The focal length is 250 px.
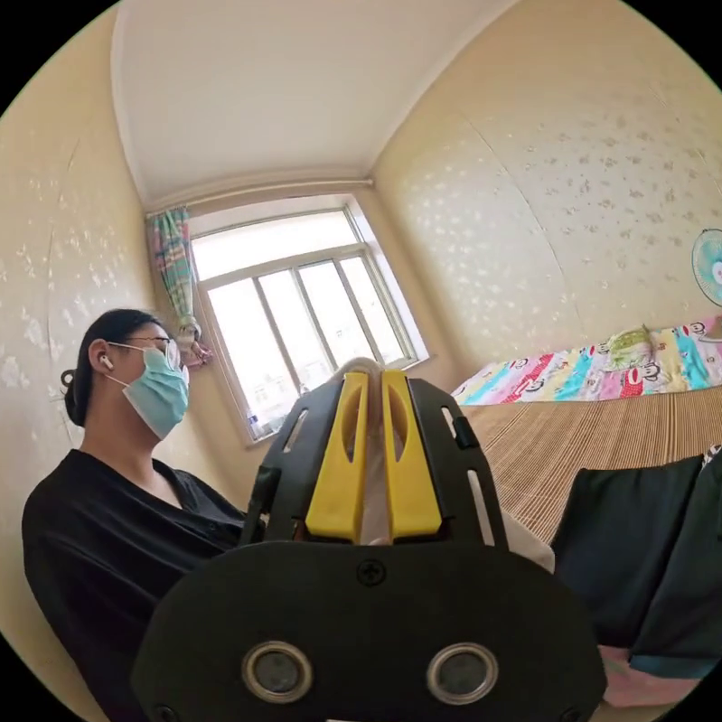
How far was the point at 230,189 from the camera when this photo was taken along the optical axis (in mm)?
2141

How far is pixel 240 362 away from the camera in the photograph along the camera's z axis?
217.5 cm

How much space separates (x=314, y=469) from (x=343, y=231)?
133.10 inches

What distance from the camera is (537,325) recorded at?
183.7 cm

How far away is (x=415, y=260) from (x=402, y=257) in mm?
155

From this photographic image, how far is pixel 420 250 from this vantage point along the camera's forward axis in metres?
2.71

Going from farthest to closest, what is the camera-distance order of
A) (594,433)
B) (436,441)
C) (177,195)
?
(177,195) > (594,433) > (436,441)

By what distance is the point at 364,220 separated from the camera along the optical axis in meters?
2.82

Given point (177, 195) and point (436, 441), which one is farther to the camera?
point (177, 195)

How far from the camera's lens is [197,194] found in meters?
1.99

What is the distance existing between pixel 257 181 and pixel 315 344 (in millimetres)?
1960

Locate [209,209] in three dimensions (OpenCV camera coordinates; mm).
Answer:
(-1551, -1566, 2068)

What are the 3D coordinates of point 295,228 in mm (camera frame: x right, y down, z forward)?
(-785, -1601, 2778)

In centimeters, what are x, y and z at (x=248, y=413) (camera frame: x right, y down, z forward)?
(-97.9, 44.6, 205.4)

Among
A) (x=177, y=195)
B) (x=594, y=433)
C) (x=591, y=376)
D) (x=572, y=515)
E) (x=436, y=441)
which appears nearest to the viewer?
(x=436, y=441)

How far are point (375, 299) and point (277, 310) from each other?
1127mm

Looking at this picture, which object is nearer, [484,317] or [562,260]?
[562,260]

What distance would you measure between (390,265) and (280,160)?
1.71 metres

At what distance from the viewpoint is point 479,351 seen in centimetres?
248.9

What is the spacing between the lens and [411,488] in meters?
0.07

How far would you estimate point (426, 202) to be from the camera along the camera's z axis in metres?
2.33

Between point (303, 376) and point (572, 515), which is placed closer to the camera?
point (572, 515)

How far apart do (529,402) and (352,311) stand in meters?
2.01
